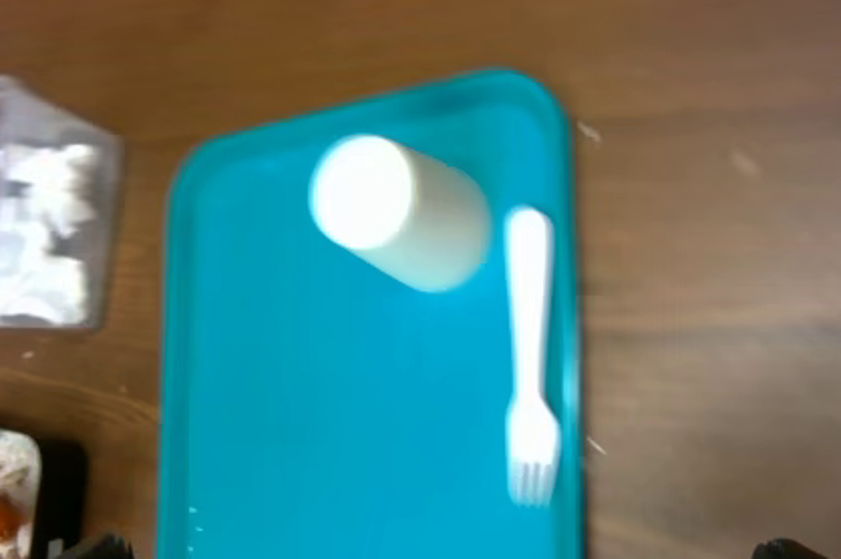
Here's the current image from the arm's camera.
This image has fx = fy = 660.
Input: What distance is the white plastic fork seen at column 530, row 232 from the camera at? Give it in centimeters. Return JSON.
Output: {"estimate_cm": 35.6}
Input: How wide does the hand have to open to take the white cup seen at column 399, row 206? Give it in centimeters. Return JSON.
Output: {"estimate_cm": 6.0}
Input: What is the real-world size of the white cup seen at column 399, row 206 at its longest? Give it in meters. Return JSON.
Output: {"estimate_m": 0.107}
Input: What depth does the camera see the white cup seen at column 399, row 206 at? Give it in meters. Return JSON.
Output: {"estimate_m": 0.312}
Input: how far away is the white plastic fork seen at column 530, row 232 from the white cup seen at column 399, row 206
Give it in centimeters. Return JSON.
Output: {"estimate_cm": 8.1}
